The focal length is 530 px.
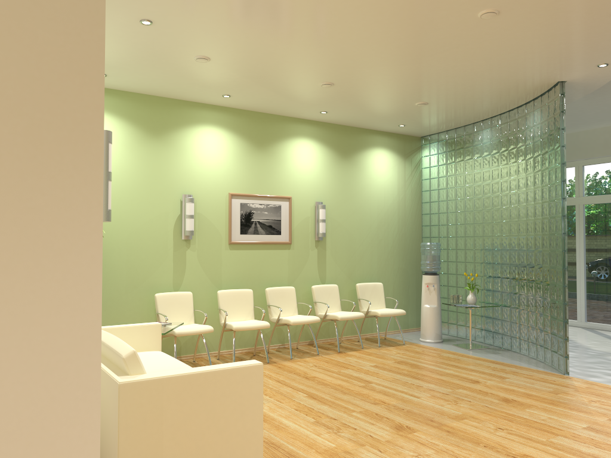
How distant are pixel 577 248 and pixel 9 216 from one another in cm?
961

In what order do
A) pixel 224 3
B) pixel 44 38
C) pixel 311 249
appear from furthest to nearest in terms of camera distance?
pixel 311 249
pixel 224 3
pixel 44 38

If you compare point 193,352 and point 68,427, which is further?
point 193,352

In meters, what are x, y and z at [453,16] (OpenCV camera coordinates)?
(1.22, -1.75, 4.37)

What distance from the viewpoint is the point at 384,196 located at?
8.72 meters

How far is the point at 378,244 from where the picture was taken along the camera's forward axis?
863cm

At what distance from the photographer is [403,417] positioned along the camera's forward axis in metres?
4.51

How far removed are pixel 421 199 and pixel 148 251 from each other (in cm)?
482

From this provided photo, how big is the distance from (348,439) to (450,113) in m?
5.11

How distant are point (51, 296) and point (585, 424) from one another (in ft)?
13.7

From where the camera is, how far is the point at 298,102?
6.97 m

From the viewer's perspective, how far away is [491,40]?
487 centimetres

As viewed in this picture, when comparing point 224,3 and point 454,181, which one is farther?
point 454,181

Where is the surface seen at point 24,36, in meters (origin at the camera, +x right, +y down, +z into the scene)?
(-1.17, -0.81, 2.21)

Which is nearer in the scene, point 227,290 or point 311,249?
point 227,290

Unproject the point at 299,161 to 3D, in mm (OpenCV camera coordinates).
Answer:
(-84, -994, 7832)

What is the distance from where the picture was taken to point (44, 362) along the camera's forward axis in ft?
7.28

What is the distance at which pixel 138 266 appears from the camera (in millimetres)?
6501

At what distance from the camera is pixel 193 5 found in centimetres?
416

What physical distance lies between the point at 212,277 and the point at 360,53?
348 centimetres

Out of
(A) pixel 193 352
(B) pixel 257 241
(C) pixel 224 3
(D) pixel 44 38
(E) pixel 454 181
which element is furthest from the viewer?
(E) pixel 454 181

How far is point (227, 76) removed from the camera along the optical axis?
232 inches

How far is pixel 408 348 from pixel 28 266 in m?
6.12
